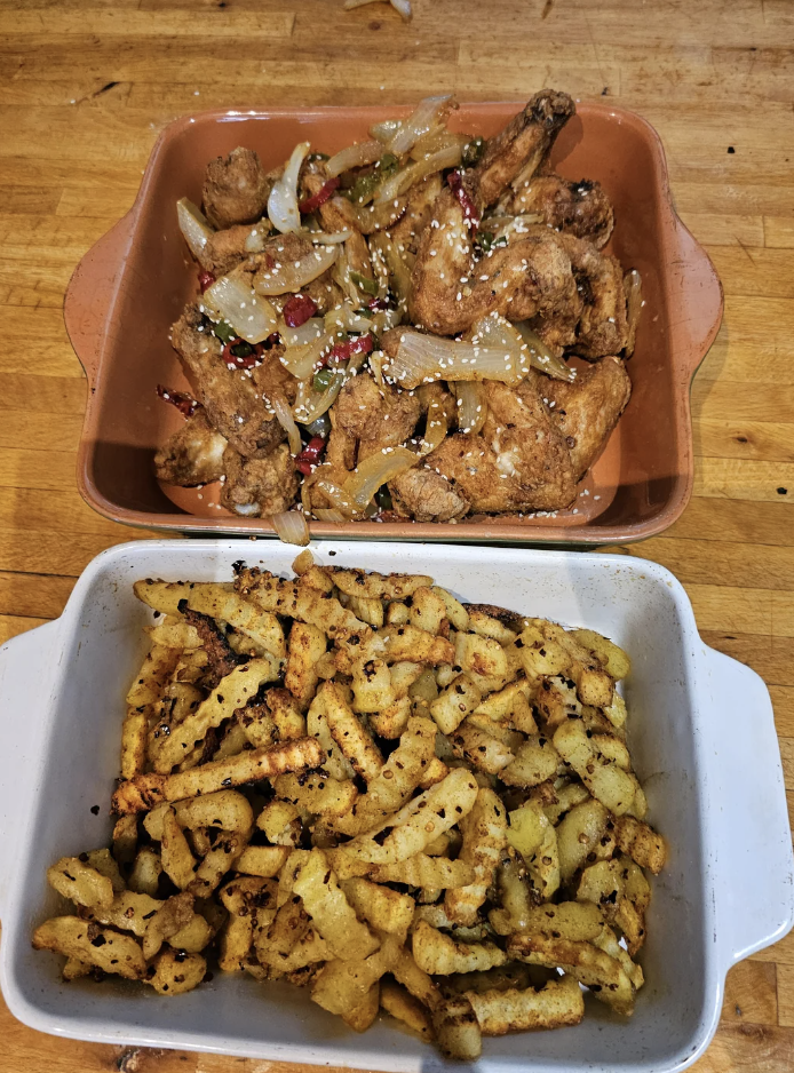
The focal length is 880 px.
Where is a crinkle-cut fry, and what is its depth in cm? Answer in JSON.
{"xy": [219, 775], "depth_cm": 34.7}
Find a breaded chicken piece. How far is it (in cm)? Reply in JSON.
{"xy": [224, 389], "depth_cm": 42.7}
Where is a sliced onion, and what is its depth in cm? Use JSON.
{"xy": [449, 362], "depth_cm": 40.6}
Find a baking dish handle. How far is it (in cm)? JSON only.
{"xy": [95, 294], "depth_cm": 44.7}
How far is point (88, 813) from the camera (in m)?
0.367
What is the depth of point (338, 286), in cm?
44.0
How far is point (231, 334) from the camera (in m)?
0.439
